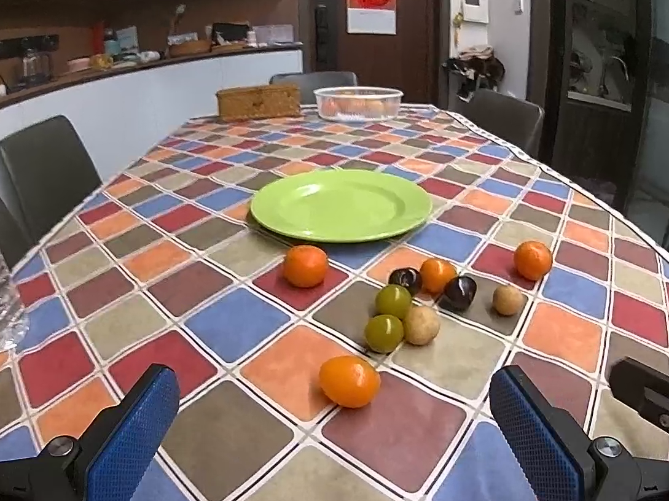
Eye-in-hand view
Distance to the camera of the green plate seen at <323, 204>, compared with the wicker box seen at <268, 99>: closer.
Pushing the larger orange mandarin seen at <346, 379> to the white basket seen at <350, 104> moves it, in depth from the camera, farther
For the wicker box seen at <268, 99> versus the larger orange mandarin in the camera frame, the vertical direction is up.
the on-screen vertical direction for getting the green plate seen at <323, 204> to the white basket seen at <350, 104> is up
